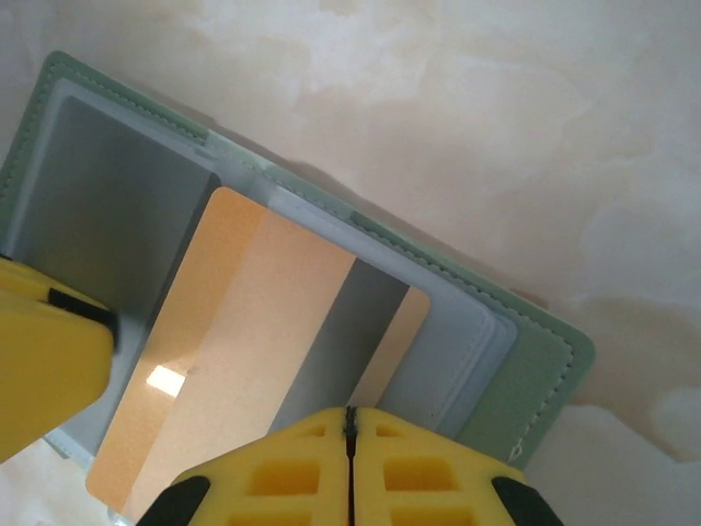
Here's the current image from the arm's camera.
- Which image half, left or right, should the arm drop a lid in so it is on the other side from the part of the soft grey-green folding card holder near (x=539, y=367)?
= left
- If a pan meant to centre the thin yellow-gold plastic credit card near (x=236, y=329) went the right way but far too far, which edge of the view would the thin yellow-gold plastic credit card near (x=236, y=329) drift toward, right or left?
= right
